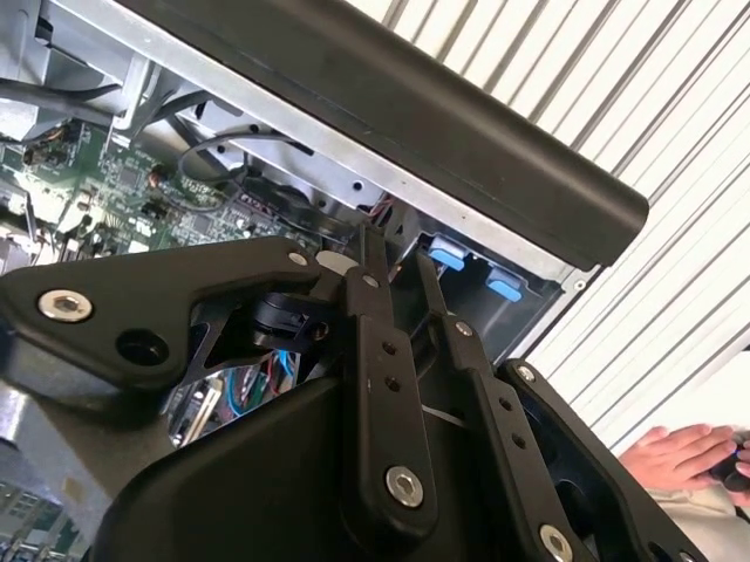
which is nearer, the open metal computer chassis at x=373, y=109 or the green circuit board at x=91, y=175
open metal computer chassis

